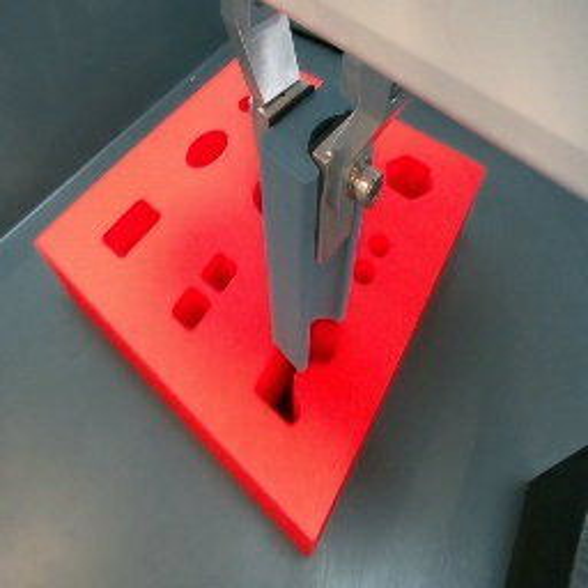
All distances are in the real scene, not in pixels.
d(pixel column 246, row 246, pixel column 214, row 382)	3 in
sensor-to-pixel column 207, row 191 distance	10 in
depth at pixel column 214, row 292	8 in
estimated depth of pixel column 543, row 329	10 in
